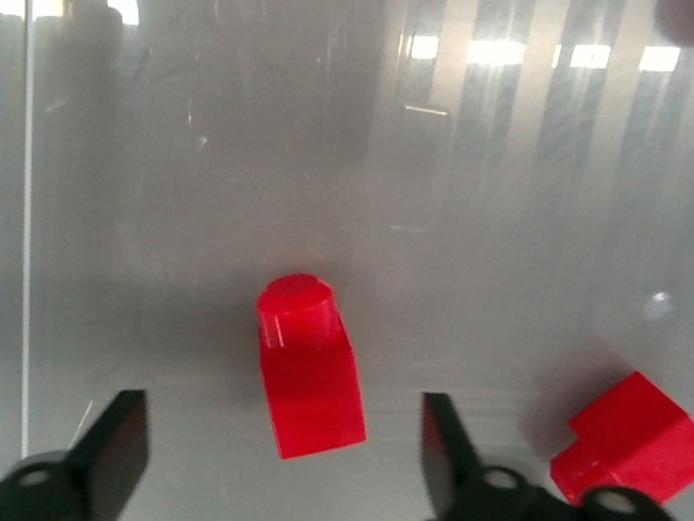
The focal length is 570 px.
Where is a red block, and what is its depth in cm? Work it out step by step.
Location: (309, 368)
Endpoints: (289, 276), (326, 451)
Size in the image = √((326 - 289)² + (451 - 276)²) = 179 px
True size ≈ 6.1 cm
Depth = focal length × true size / size in the image = 570 × 6.1 / 179 = 19.4 cm
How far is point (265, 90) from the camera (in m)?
0.19
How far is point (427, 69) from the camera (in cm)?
19.3
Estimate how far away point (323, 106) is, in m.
0.19
